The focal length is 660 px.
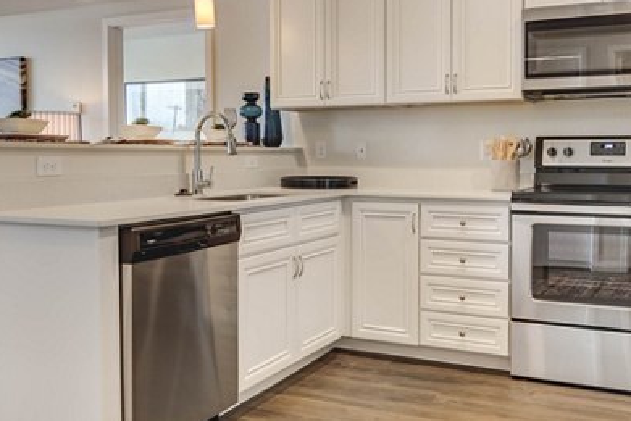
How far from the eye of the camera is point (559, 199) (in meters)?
3.04

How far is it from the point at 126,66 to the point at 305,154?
17.2 ft

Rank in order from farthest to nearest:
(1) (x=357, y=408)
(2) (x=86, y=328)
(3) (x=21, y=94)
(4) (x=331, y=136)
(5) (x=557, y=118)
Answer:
(3) (x=21, y=94) → (4) (x=331, y=136) → (5) (x=557, y=118) → (1) (x=357, y=408) → (2) (x=86, y=328)

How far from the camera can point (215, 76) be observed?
4.67 meters

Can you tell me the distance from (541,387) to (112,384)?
1.94 m

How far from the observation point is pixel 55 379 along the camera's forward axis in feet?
7.48

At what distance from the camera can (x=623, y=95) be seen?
10.8ft

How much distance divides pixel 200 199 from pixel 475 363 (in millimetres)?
1621

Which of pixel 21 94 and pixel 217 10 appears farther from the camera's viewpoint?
pixel 21 94

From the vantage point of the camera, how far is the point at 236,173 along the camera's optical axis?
12.5 feet

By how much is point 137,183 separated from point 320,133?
59.3 inches

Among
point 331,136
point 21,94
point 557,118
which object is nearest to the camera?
point 557,118

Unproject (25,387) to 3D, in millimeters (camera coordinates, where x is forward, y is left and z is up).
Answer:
(2359, 979, -599)

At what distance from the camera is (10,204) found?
8.31 ft

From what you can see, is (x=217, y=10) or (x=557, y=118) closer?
(x=557, y=118)

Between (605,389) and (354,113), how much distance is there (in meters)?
2.18

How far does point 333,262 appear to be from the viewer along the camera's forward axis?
3512 millimetres

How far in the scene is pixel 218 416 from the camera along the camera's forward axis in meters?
2.81

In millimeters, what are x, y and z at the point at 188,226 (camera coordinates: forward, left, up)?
(2434, 456, -57)

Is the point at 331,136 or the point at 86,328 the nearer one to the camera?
the point at 86,328

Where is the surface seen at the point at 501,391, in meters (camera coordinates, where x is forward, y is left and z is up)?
(3.06, -0.87, -0.84)

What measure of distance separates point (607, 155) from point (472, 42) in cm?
92

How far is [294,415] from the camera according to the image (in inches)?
112
